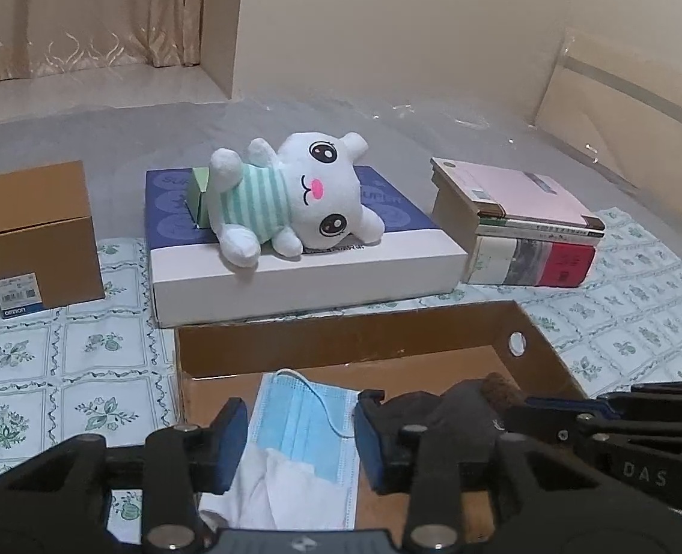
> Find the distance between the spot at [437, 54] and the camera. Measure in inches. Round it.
Somewhere near 53 in.
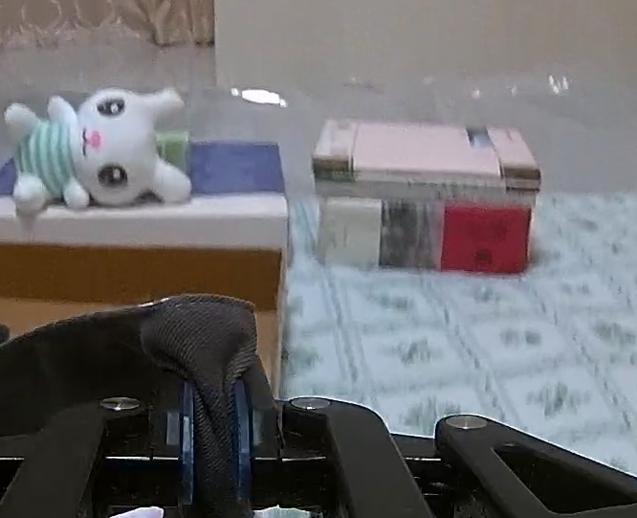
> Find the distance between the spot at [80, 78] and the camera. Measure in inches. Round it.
Somewhere near 66 in.
